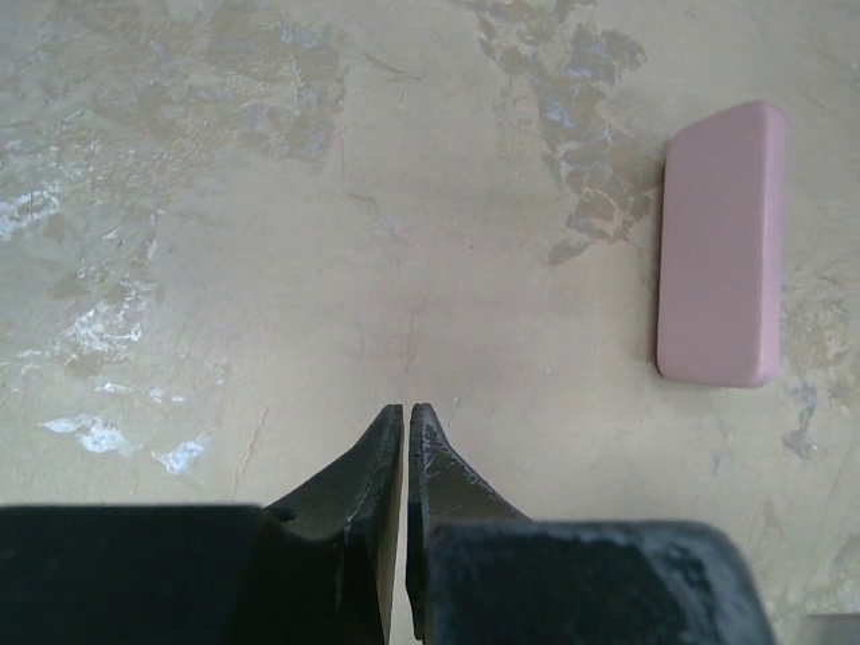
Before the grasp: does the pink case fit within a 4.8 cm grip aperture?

no

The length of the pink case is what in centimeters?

I'd guess 16.0 cm.

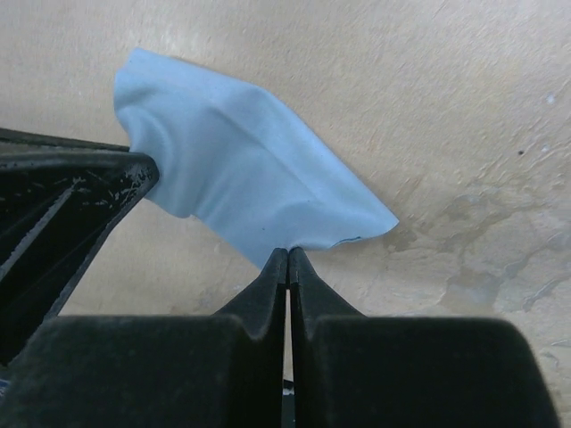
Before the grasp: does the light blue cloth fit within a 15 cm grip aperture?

yes

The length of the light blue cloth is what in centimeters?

I'd guess 11.7 cm.

